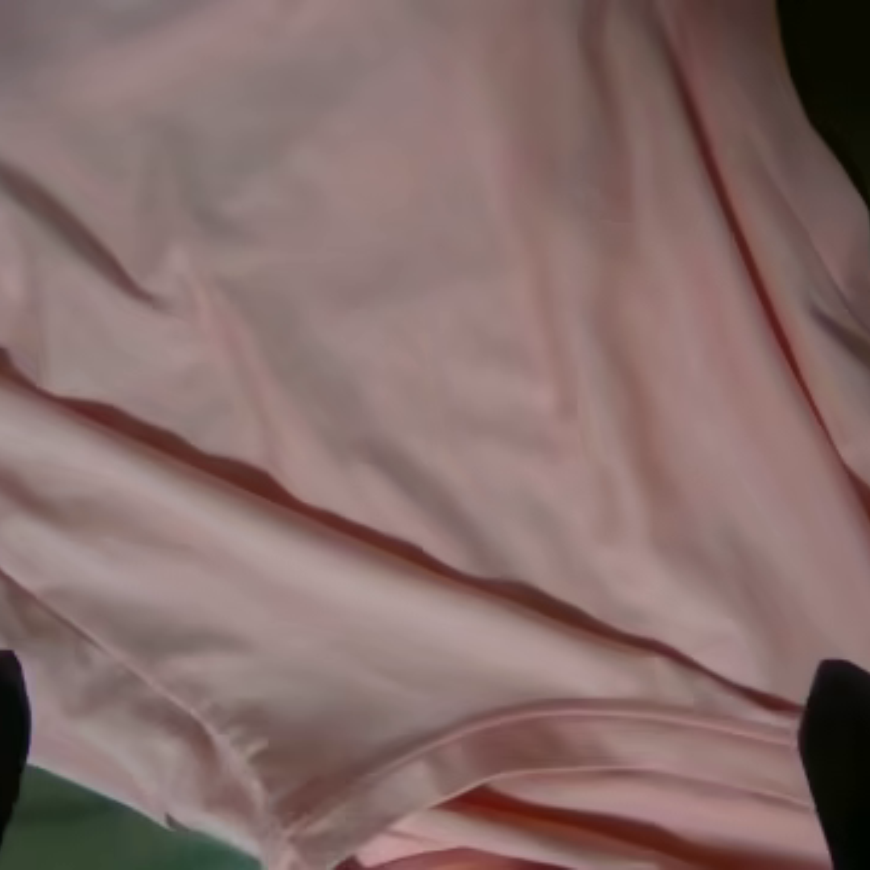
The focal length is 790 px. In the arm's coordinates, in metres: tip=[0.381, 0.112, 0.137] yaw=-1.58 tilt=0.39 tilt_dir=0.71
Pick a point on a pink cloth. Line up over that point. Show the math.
Pink cloth: pixel (303, 361)
Going straight down, the gripper lands at: (544, 484)
Error right in the image: about -0.077 m
Error up in the image: about 0.035 m
Image right, in the arm's axes = (cos(yaw), sin(yaw)) = (cos(-1.58), sin(-1.58)) = (-0.009, -1.000)
Image up, in the arm's axes = (-sin(yaw), cos(yaw)) = (1.000, -0.009)
Move = error right * image right + error up * image up = -0.077 * (-0.009, -1.000) + 0.035 * (1.000, -0.009) = (0.036, 0.077) m
Goal = tip + move = (0.381, 0.112) + (0.036, 0.077) = (0.417, 0.189) m
Distance to move = sqrt(0.036^2 + 0.077^2) = 0.085 m
Lined up already (within 0.02 m)? 0.085 >= 0.02, so no
